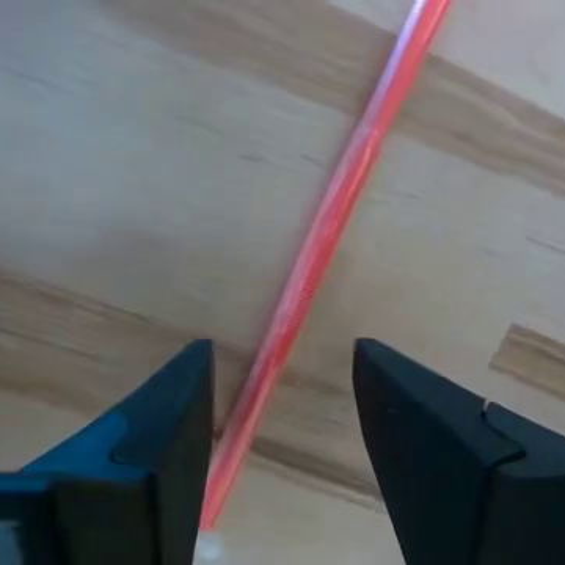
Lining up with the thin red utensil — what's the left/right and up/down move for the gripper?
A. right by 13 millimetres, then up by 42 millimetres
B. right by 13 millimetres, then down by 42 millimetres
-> A.
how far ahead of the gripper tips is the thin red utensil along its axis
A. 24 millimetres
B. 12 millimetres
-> B.
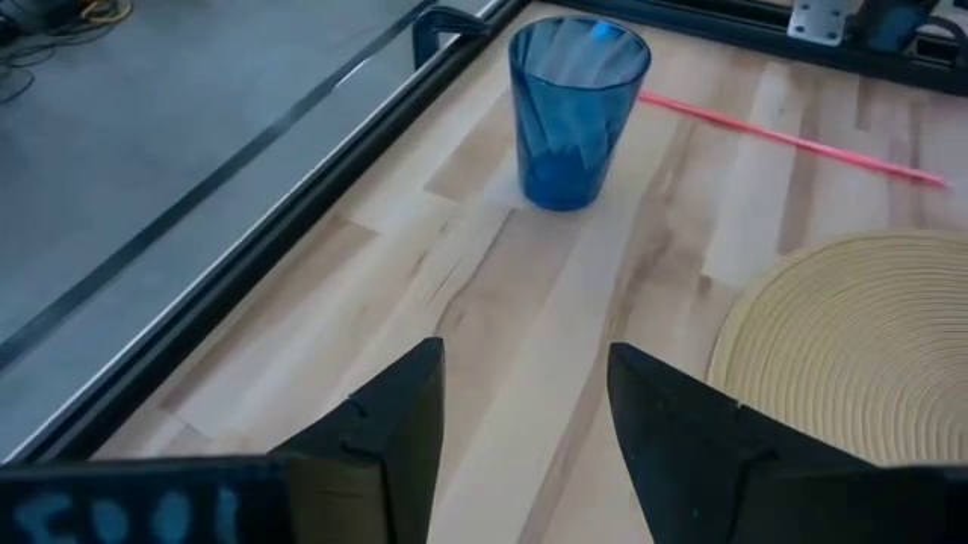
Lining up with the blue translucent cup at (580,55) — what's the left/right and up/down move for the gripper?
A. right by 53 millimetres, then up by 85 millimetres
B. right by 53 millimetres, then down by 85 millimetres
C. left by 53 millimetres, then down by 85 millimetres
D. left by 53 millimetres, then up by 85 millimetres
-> A.
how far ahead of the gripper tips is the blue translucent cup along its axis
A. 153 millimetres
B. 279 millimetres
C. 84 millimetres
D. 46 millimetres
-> B.
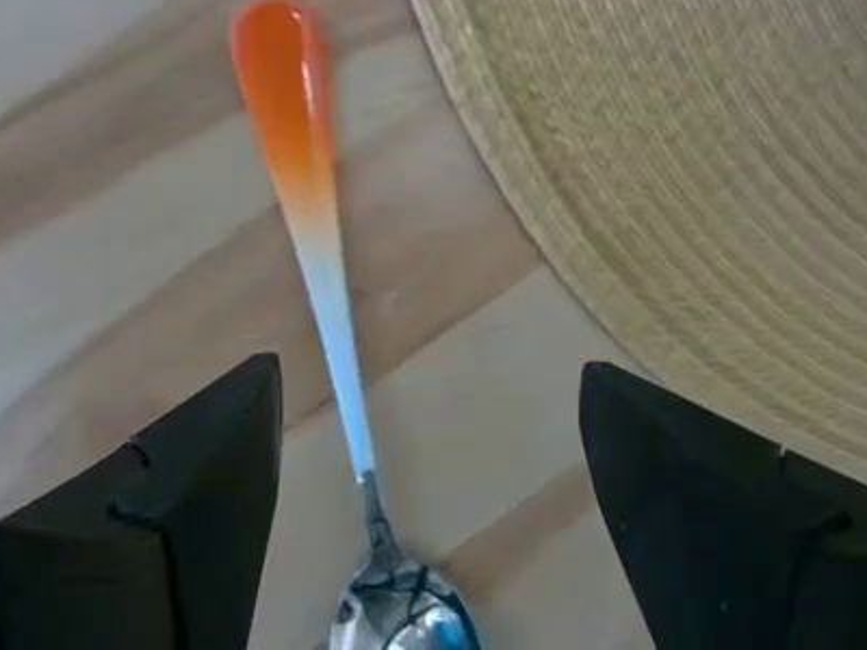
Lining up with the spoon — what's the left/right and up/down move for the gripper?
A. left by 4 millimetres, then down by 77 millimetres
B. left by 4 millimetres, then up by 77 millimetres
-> A.
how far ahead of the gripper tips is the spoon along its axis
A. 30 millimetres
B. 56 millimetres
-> A.
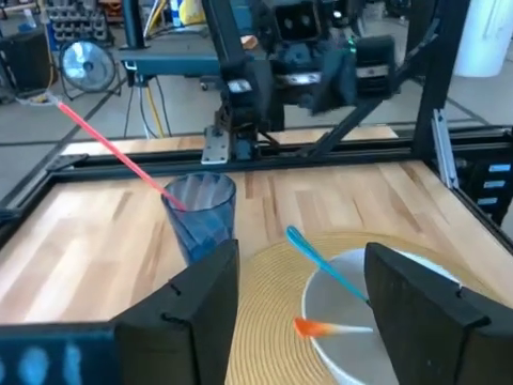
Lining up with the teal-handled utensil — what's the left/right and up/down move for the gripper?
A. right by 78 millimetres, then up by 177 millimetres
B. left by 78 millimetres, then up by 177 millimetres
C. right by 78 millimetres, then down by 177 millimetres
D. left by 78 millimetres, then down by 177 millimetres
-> C.
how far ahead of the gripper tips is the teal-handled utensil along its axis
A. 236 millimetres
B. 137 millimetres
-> A.
